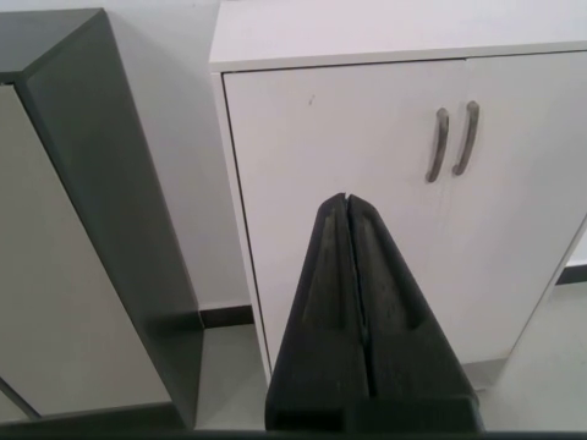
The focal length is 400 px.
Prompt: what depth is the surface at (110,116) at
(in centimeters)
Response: About 65.1 cm

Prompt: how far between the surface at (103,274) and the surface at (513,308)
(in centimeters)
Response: About 77.5 cm

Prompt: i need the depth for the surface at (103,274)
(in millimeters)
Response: About 620 mm

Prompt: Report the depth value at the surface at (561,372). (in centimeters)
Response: About 101.0 cm

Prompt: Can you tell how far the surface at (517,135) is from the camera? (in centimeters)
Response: About 51.8 cm

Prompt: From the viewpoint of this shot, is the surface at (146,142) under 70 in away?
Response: Yes

